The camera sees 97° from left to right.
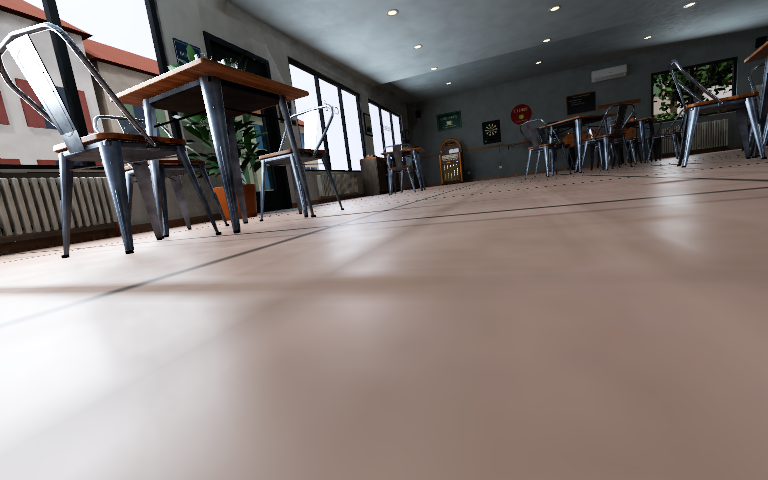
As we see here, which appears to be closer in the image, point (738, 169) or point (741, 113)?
point (738, 169)

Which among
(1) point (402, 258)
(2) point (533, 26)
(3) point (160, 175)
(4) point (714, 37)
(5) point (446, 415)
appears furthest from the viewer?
(4) point (714, 37)

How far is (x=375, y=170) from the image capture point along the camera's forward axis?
751.5cm

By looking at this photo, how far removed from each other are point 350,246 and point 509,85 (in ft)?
37.543

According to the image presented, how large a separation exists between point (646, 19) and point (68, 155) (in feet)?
31.558

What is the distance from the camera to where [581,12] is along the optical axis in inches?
231.31

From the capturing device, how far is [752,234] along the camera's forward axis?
0.451 meters

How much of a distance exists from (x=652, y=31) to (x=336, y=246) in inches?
407.69

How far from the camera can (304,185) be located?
209.3 cm

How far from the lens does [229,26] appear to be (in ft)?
14.112

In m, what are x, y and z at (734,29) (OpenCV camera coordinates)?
(8.481, -5.094, 8.201)

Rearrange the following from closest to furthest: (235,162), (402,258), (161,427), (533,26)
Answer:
(161,427) → (402,258) → (235,162) → (533,26)

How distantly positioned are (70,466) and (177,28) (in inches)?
182.85

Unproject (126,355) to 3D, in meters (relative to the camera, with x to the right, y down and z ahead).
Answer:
(-0.235, 0.105, 0.309)

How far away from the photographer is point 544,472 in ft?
0.448

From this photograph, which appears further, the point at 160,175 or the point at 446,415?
the point at 160,175

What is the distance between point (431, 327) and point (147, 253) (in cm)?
126.0

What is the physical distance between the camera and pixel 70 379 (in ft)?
0.901

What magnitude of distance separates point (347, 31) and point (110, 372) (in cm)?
628.9

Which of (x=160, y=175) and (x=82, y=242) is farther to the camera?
(x=82, y=242)

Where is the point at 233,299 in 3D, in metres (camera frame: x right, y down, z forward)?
(-0.201, 0.080, 0.453)

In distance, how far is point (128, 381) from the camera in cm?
25.9

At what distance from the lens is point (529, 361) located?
217 mm
